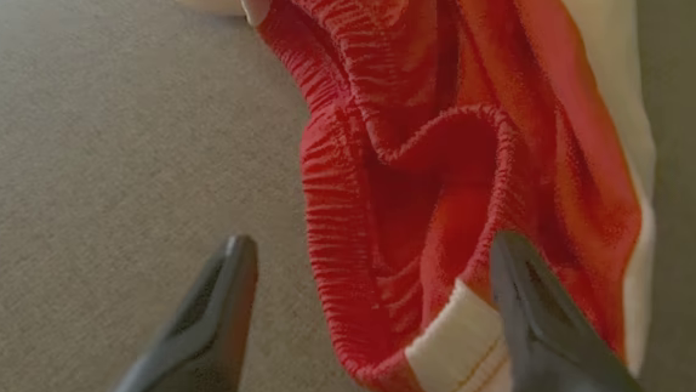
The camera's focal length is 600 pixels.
| camera range to the point at (564, 97) | 16 cm |
| the point at (466, 4) camera distance | 19 cm |
| camera depth of the point at (440, 103) | 18 cm |
| the point at (337, 317) distance to camera | 15 cm |
| depth to the point at (327, 358) | 16 cm |
